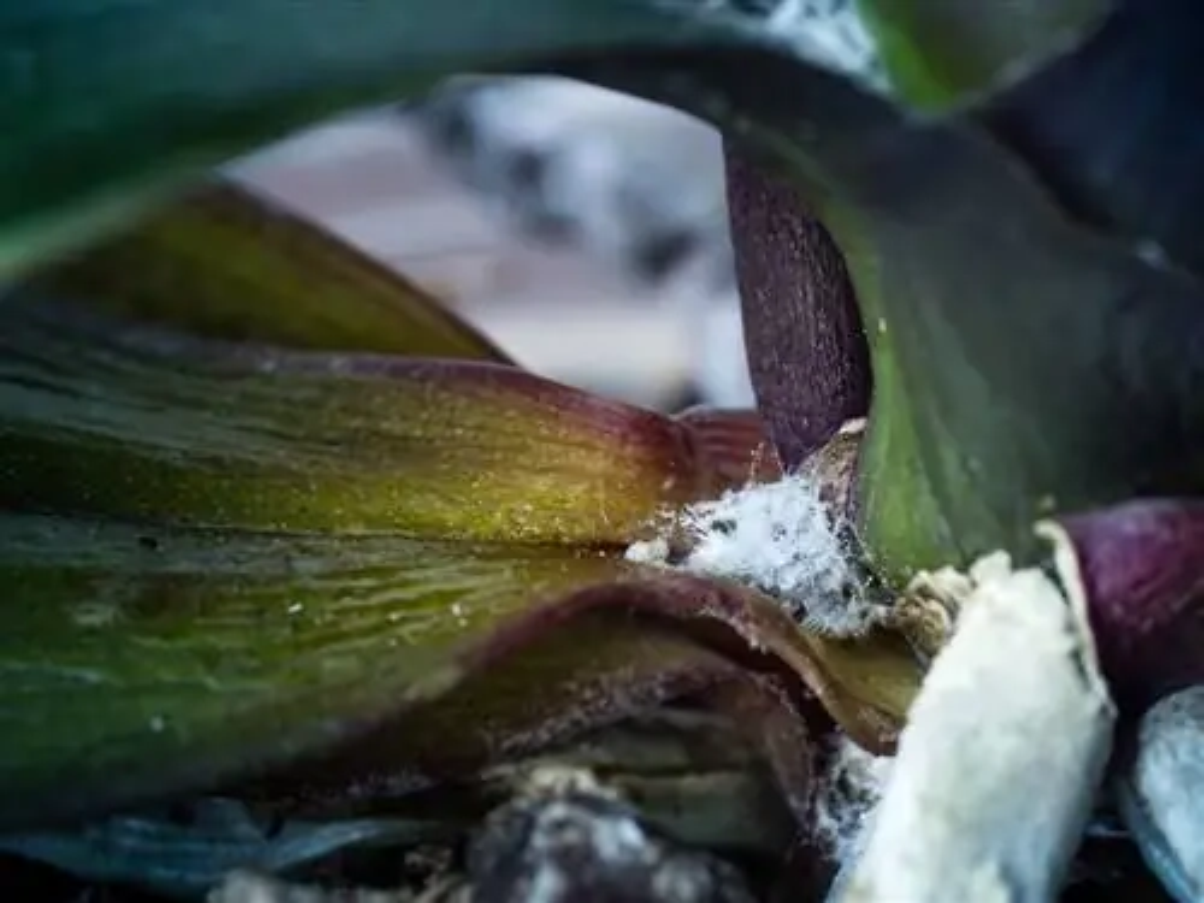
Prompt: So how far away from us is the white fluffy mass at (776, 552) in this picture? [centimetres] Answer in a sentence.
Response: In this image, the depth of the white fluffy mass at (776, 552) is roughly 18.7 centimetres.

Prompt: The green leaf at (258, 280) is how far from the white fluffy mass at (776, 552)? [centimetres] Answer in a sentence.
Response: Going straight from the white fluffy mass at (776, 552) to the green leaf at (258, 280) covers 3.8 centimetres.

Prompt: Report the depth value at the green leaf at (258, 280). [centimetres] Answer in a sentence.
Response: Looking through the camera, the green leaf at (258, 280) is about 20.2 centimetres away.

